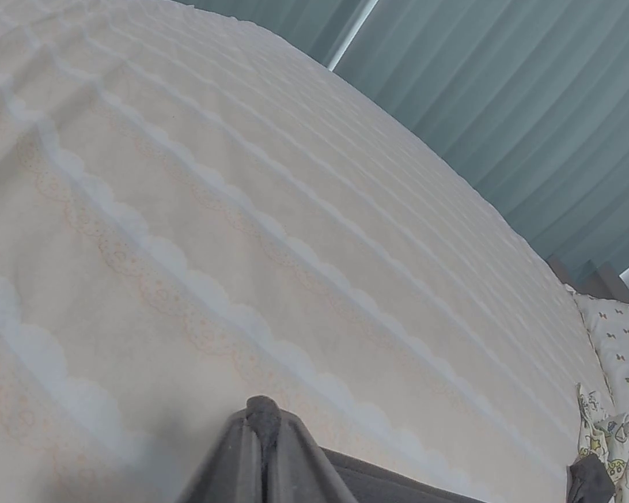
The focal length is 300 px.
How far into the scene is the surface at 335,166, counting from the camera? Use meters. 0.347 m from the camera.
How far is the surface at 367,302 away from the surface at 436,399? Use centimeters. Estimated: 8.5 cm.
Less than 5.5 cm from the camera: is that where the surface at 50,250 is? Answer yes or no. no
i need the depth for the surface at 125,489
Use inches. Depth: 2.8 in.
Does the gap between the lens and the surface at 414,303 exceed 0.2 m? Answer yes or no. yes
